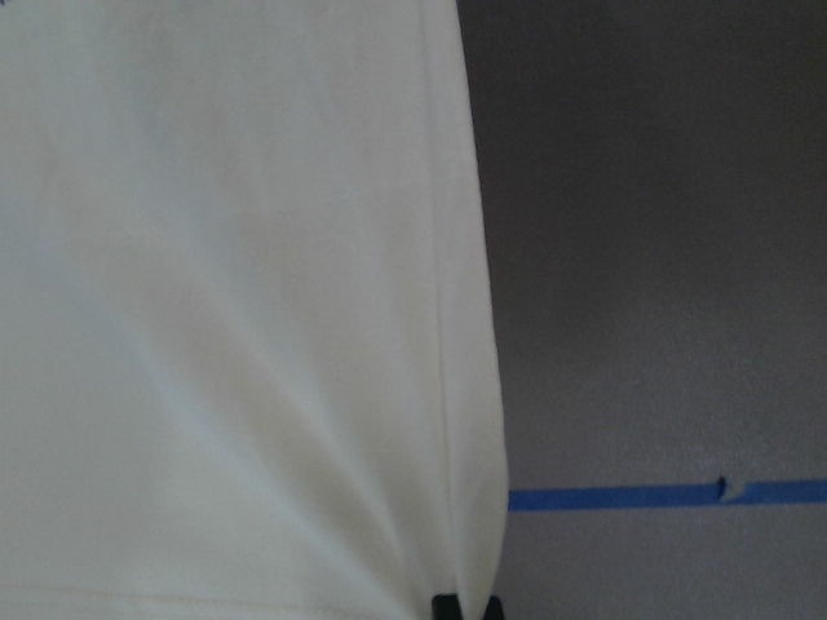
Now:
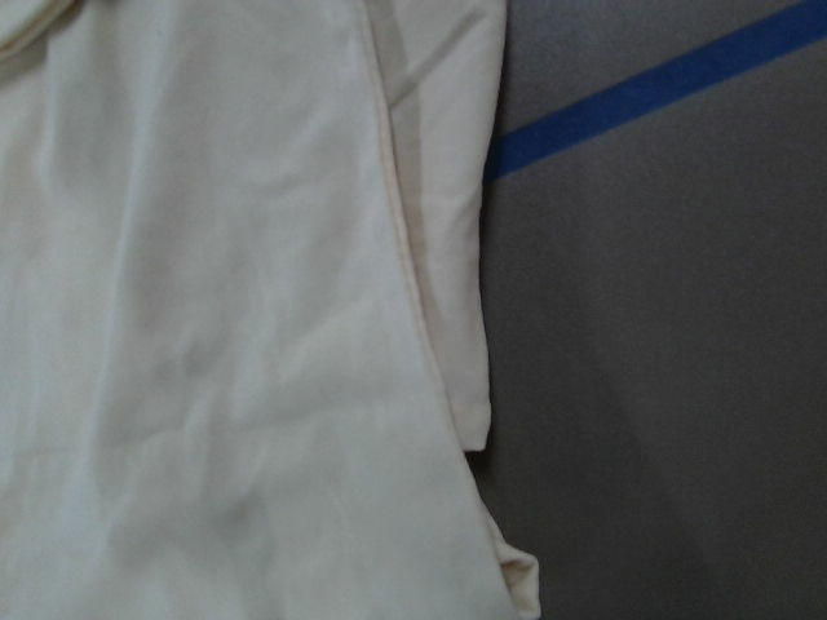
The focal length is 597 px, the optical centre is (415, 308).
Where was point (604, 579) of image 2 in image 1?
out of view
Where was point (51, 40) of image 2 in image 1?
out of view
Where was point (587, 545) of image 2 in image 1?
out of view
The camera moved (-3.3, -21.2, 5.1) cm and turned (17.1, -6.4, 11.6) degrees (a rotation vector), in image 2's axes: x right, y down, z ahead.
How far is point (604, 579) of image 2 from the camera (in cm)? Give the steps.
In image 1: out of view, so can't triangulate
Depth ≈ 15.8 cm
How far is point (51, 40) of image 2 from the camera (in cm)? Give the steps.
In image 1: out of view, so can't triangulate
Depth ≈ 18.1 cm
